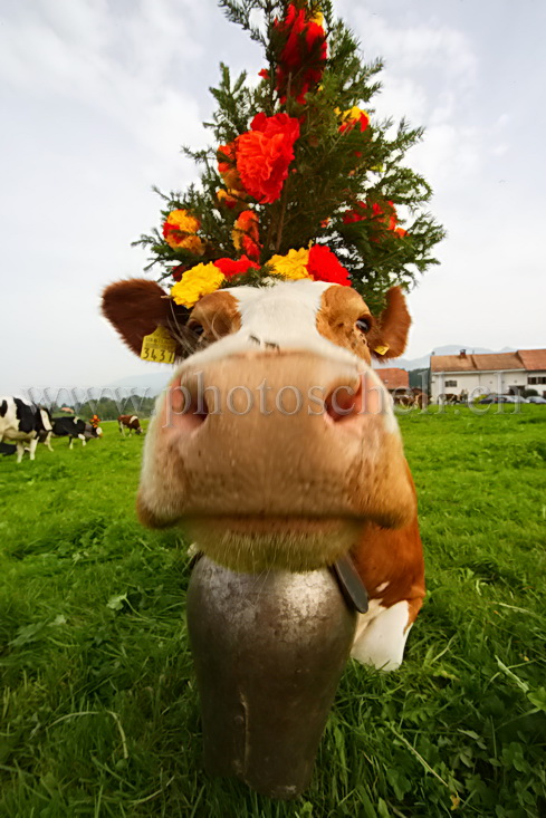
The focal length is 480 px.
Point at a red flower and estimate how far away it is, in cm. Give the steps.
Pixel: (266, 155)
Edge pixels: (256, 198), (276, 114)
Size in the image = √((276 − 256)² + (198 − 114)²) = 86 px
Physical size ≈ 15.1 cm
Distance from the camera = focal length × physical size ÷ size in the image = 480 × 15.1 ÷ 86 = 84.3 cm
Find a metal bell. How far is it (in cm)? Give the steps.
Pixel: (266, 671)
Edge pixels: (266, 573), (266, 794)
Size in the image = 794 − 573 = 221 px
Physical size ≈ 31.7 cm
Distance from the camera = focal length × physical size ÷ size in the image = 480 × 31.7 ÷ 221 = 68.9 cm
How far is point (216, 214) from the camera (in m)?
1.021
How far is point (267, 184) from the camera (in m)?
0.877
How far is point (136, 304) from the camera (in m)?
1.048
